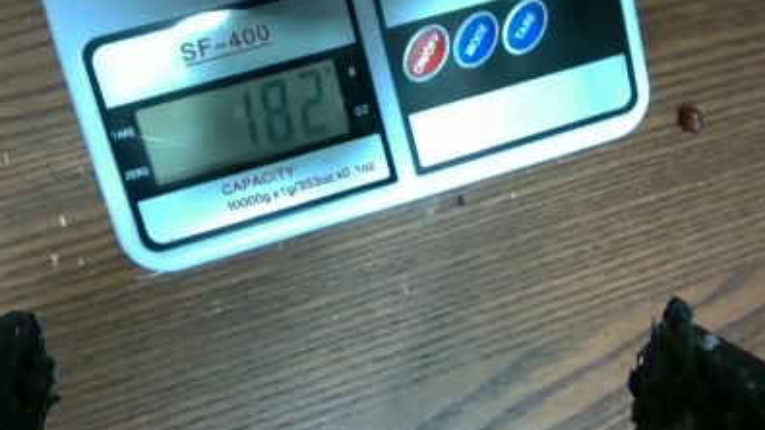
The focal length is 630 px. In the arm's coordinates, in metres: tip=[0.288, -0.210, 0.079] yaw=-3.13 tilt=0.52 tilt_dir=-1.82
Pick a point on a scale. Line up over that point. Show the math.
Scale: pixel (310, 86)
Going straight down, the gripper lands at: (312, 257)
Offset right in the image ≈ -0.002 m
Offset up in the image ≈ 0.048 m
Image right, in the arm's axes = (cos(yaw), sin(yaw)) = (cos(-3.13), sin(-3.13)) = (-1.000, -0.012)
Image up, in the arm's axes = (-sin(yaw), cos(yaw)) = (0.012, -1.000)
Move = offset right × image right + offset up × image up = -0.002 × (-1.000, -0.012) + 0.048 × (0.012, -1.000) = (0.003, -0.048) m
Target = tip + move = (0.288, -0.210) + (0.003, -0.048) = (0.291, -0.258) m
Distance to move = √(0.003² + (-0.048)²) = 0.048 m
Lined up to begin with (within 0.02 m)? 0.048 ≥ 0.02, so no
